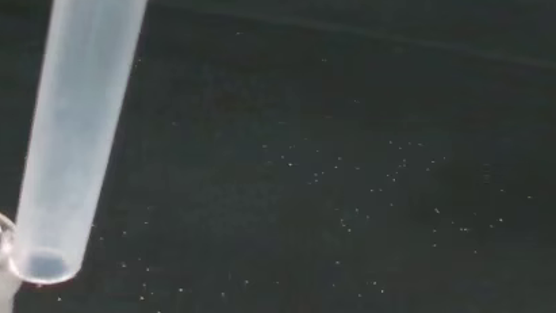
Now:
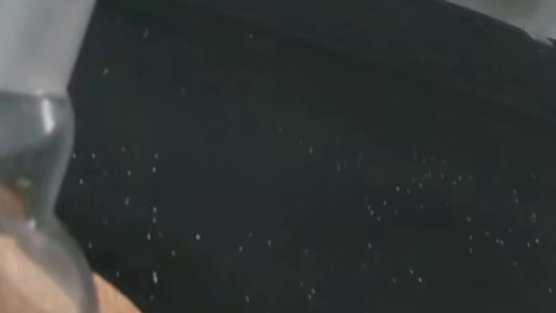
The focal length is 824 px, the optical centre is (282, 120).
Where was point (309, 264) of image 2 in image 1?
[287, 299]
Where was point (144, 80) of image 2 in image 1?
[138, 123]
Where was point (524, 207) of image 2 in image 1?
[497, 184]
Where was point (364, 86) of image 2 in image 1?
[350, 71]
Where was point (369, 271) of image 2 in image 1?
[342, 294]
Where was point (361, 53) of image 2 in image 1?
[350, 28]
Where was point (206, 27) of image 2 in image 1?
[196, 38]
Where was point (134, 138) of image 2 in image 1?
[131, 196]
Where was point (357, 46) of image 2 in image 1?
[346, 20]
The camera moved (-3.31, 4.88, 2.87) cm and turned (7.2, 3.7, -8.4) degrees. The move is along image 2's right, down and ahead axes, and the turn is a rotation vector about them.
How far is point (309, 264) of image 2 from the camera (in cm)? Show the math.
In image 1: (287, 299)
Lens distortion: small
Corrected for the turn = (287, 299) rotated by (-7.2, -3.7, 8.4) degrees = (198, 406)
Shift in y = 406 - 264 = 142 px
Pixels from centre = 406 - 120 = 286 px
Depth = (focal length · move down - pixels from centre · move ahead) / shift = (824 · 4.88 - 286 · 2.87) / 142 = (4021.12 - 820.82) / 142 = 3200.3 / 142 = 22.5 cm
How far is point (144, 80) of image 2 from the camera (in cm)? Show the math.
In image 1: (138, 123)
Lens distortion: small
Corrected for the turn = (138, 123) rotated by (-7.2, -3.7, 8.4) degrees = (75, 202)
Shift in y = 202 - 80 = 122 px
Pixels from centre = 202 - 120 = 82 px
Depth = (focal length · move down - pixels from centre · move ahead) / shift = (824 · 4.88 - 82 · 2.87) / 122 = (4021.12 - 235.34) / 122 = 3785.78 / 122 = 31.0 cm
